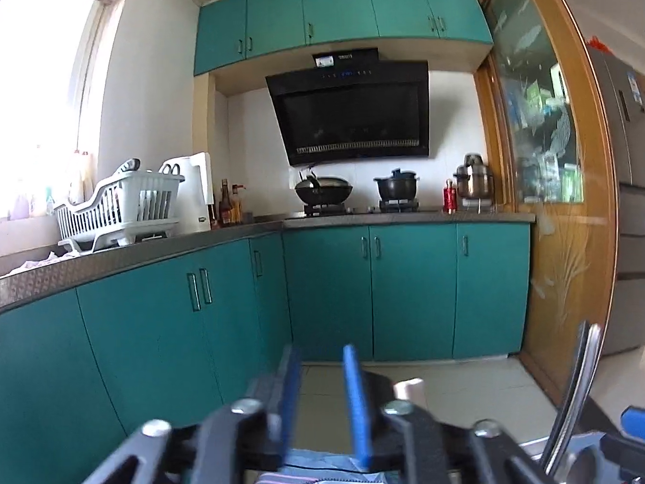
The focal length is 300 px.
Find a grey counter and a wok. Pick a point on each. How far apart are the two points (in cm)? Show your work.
Grey counter: at (82, 268), depth ≈ 36.5 cm
Wok: at (323, 191), depth ≈ 148.9 cm
Difference in the image plane ≈ 58.4 cm
Depth difference = 148.9 − 36.5 = 112.4 cm
Total distance = √(difference in the image plane² + depth difference²) = √(58.4² + 112.4²) = 126.7 cm
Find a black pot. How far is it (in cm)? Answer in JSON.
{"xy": [396, 184], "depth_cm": 148.4}
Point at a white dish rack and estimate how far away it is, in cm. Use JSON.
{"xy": [116, 211], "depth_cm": 57.2}
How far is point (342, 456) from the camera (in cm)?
35.2
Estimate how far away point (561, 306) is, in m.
0.974
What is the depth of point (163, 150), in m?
1.237
